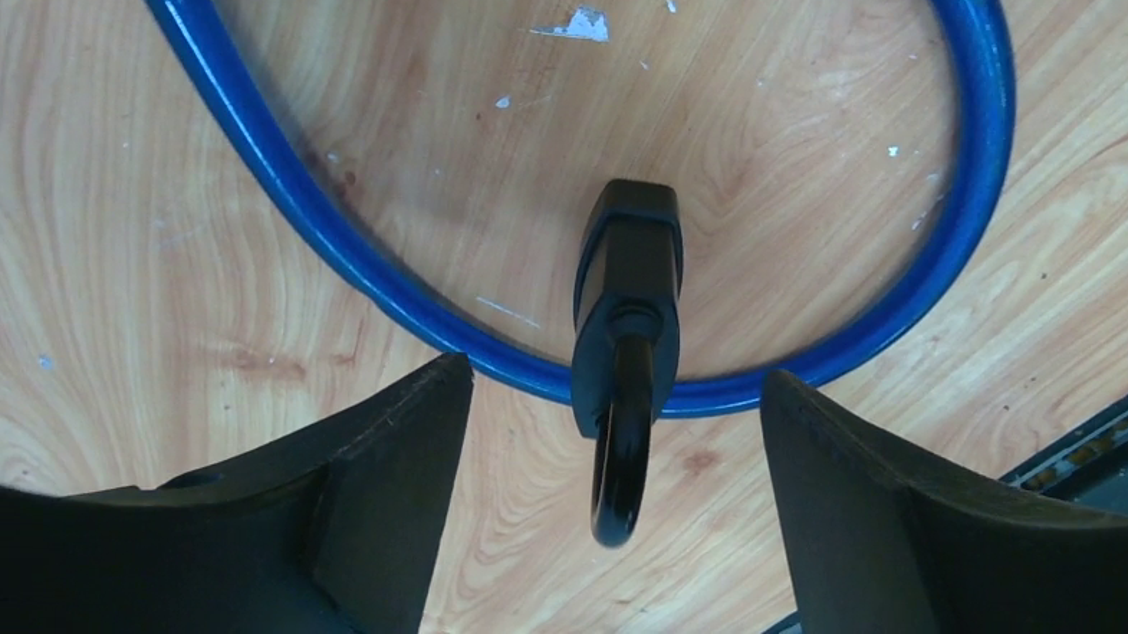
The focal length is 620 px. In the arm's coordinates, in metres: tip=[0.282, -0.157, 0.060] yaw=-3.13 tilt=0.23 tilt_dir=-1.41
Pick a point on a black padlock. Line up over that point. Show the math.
Black padlock: pixel (630, 268)
Going straight down, the gripper lands at: (614, 372)
Offset right in the image ≈ 0.002 m
Offset up in the image ≈ 0.023 m
Image right, in the arm's axes = (cos(yaw), sin(yaw)) = (cos(-3.13), sin(-3.13)) = (-1.000, -0.012)
Image up, in the arm's axes = (-sin(yaw), cos(yaw)) = (0.012, -1.000)
Move = offset right × image right + offset up × image up = 0.002 × (-1.000, -0.012) + 0.023 × (0.012, -1.000) = (-0.002, -0.023) m
Target = tip + move = (0.282, -0.157) + (-0.002, -0.023) = (0.280, -0.180) m
Distance to move = √((-0.002)² + (-0.023)²) = 0.023 m
Lined up before the move (within 0.02 m)? 0.023 ≥ 0.02, so no
